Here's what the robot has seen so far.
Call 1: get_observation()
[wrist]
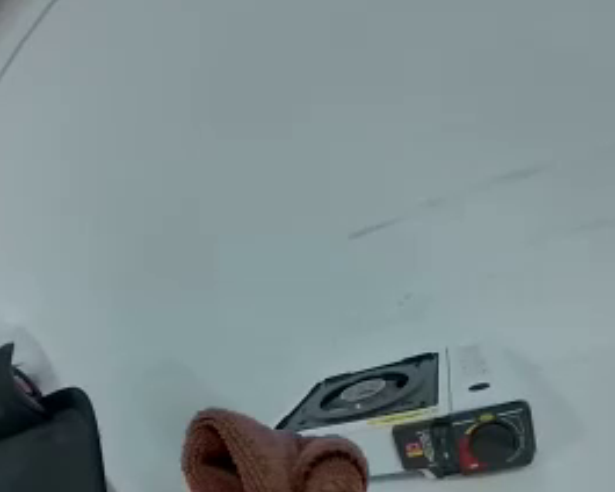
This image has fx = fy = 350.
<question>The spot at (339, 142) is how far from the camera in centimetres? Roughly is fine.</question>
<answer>65 centimetres</answer>
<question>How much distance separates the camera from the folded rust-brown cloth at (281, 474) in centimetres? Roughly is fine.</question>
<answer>9 centimetres</answer>
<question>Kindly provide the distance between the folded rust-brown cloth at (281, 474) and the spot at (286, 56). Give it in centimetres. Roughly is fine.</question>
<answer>74 centimetres</answer>
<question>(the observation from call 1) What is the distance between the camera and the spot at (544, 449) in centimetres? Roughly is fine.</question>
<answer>29 centimetres</answer>
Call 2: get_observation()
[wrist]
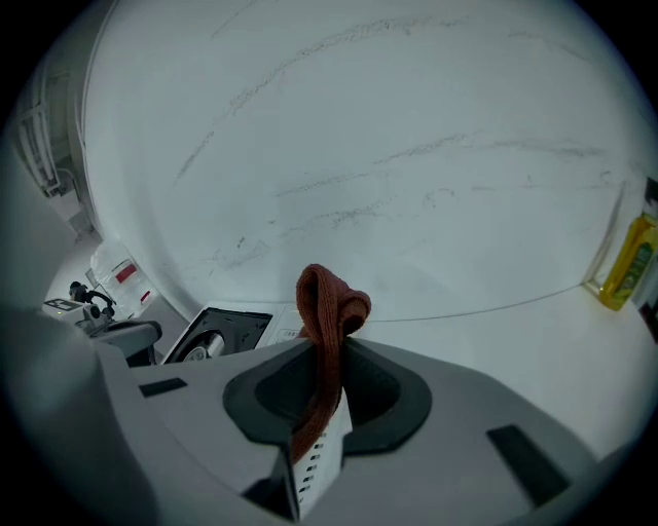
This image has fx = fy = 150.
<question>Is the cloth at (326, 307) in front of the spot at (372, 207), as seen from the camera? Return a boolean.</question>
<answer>true</answer>
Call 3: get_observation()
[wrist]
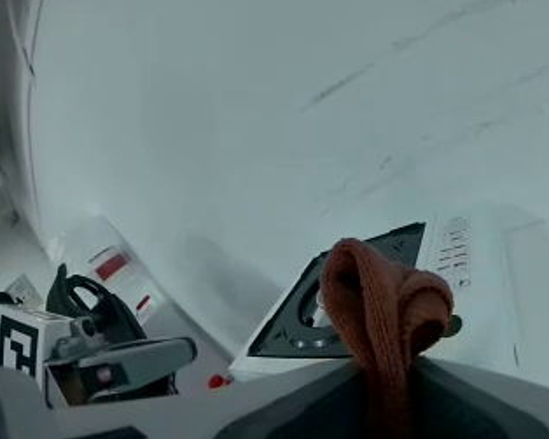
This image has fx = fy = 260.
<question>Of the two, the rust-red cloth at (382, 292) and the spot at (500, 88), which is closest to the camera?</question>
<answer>the rust-red cloth at (382, 292)</answer>
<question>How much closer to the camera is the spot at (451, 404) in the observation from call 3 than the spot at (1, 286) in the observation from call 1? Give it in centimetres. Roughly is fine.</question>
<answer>104 centimetres</answer>
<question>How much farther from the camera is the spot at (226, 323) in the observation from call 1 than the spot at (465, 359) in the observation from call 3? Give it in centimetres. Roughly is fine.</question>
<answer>60 centimetres</answer>
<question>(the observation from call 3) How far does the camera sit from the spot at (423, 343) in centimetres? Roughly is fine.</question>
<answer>9 centimetres</answer>
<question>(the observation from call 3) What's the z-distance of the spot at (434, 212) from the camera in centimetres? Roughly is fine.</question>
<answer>33 centimetres</answer>
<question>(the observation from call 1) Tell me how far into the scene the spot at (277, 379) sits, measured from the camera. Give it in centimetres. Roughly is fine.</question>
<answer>68 centimetres</answer>
